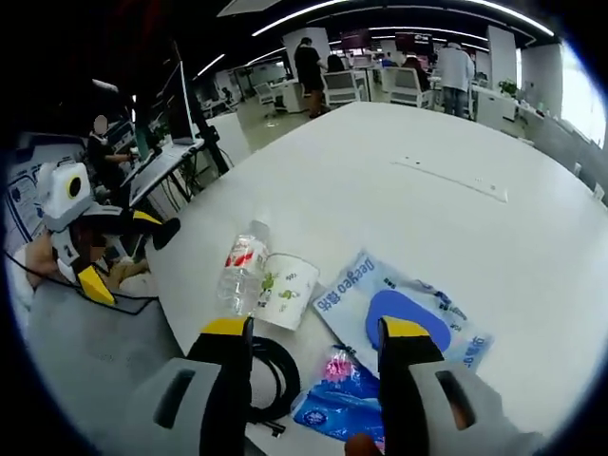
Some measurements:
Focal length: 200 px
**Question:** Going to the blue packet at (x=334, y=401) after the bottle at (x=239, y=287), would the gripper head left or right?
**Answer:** right

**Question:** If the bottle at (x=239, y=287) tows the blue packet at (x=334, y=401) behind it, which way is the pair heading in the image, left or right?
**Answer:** left

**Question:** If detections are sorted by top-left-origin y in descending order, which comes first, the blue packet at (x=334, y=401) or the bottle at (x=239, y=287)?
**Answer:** the blue packet

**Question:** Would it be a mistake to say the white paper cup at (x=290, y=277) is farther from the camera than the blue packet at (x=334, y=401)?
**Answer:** no

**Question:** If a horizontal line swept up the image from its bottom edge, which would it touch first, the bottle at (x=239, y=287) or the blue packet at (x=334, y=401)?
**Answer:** the blue packet

